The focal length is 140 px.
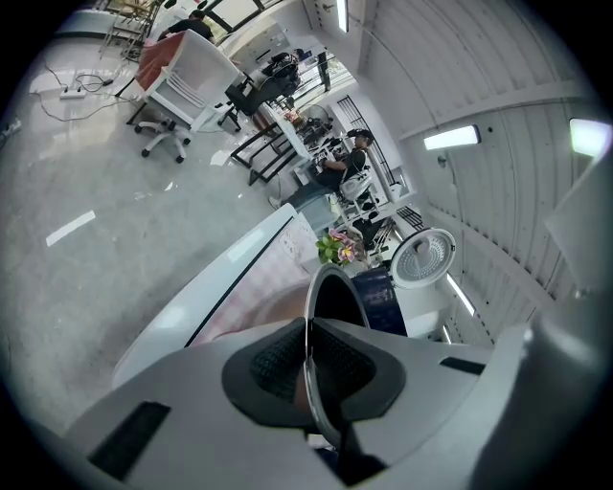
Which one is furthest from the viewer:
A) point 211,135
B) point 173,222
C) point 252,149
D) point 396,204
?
point 396,204

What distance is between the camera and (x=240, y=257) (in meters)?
0.253

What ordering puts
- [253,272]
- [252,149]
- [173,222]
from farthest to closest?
1. [252,149]
2. [173,222]
3. [253,272]

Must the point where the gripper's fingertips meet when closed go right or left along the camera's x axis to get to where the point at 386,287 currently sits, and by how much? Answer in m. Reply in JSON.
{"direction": "right", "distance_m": 0.193}

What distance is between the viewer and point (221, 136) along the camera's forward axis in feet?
4.781

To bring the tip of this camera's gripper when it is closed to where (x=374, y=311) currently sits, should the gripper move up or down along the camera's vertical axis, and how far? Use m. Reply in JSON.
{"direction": "down", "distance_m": 0.094}

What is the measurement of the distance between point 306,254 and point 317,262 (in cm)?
8.6

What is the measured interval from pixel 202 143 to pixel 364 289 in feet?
6.324

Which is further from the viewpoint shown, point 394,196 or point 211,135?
point 394,196

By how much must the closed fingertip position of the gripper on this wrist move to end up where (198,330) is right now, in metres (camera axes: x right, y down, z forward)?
(-0.143, 0.051, 0.036)

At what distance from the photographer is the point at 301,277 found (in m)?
0.396

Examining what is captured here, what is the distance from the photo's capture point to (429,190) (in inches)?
112.16

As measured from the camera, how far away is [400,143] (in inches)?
104.76

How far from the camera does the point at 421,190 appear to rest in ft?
10.047

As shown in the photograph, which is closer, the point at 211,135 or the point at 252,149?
the point at 211,135

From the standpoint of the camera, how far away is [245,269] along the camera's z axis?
253mm

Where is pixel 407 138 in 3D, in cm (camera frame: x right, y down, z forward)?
(234.9, -253.8, 245.4)

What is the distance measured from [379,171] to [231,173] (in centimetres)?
319.3

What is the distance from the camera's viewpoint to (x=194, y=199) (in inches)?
37.08

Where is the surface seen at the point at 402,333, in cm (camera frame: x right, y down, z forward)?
(21.9, 19.1, 26.3)

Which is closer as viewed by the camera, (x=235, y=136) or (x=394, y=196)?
(x=235, y=136)

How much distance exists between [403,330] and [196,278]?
1.339ft

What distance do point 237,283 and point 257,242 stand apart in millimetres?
108

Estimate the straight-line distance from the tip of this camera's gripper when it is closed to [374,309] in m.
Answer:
0.268

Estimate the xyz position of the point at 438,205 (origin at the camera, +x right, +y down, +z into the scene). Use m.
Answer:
(3.264, -1.064, 2.763)

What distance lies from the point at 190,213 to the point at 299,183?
267.3cm

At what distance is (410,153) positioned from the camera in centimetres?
271.3
